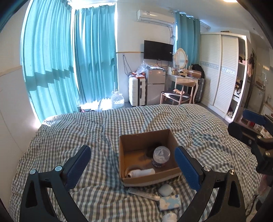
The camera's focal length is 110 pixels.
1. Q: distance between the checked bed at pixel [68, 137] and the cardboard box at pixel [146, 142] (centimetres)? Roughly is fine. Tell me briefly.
They're about 39 centimeters apart.
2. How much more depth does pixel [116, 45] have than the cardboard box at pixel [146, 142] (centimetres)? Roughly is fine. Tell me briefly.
Close to 139 centimeters.
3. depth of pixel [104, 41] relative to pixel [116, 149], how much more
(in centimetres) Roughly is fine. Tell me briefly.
Looks like 128 centimeters.
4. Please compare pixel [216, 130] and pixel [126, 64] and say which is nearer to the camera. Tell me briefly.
That would be pixel [216, 130].
